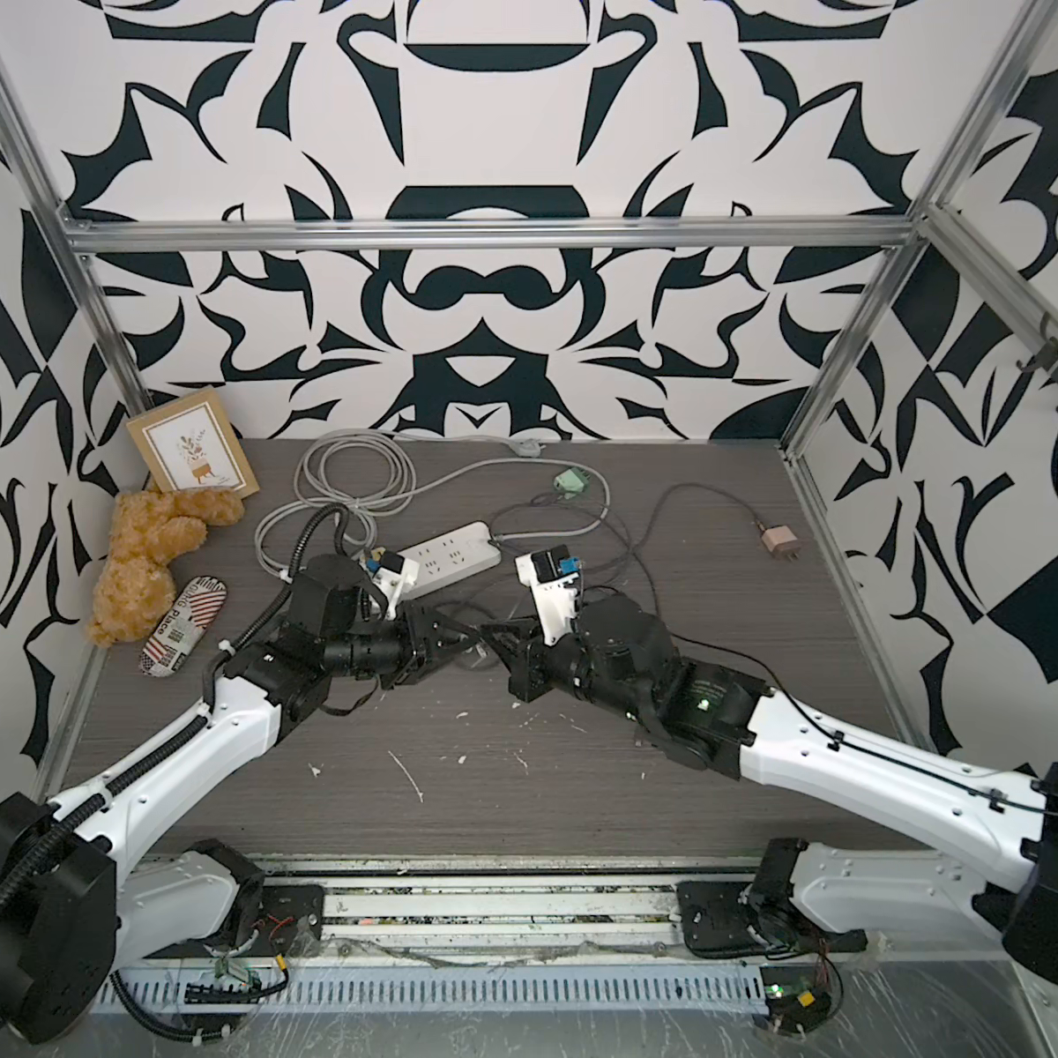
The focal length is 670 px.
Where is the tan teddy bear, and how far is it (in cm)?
(152, 528), 99.1 cm
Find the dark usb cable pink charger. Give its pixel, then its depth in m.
(640, 530), 1.114 m
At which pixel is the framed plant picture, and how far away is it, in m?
(191, 443), 1.073 m
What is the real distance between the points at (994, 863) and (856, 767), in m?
0.088
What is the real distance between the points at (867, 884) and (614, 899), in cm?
29.1
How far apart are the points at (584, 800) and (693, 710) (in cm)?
35.8
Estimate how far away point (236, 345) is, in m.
1.102
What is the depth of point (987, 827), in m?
0.430
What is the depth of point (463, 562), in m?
1.037
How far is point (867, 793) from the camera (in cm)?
47.2
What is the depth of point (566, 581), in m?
0.648
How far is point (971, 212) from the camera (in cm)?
87.1
